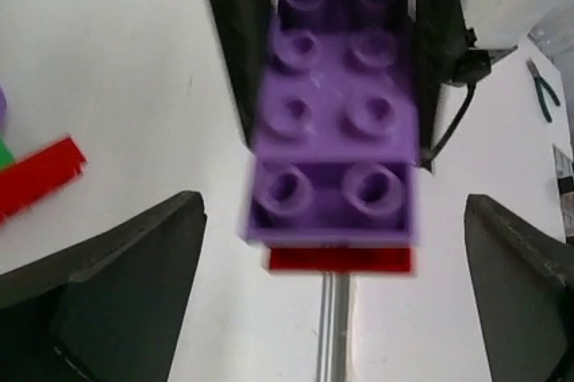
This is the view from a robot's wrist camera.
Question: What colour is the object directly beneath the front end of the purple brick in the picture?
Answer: Red

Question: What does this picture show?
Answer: A purple toy brick with round hollow studs is held by a black gripper above a white surface, with red pieces, a metal rod and a pair of pliers also in view.

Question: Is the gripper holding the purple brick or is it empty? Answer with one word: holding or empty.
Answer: Holding

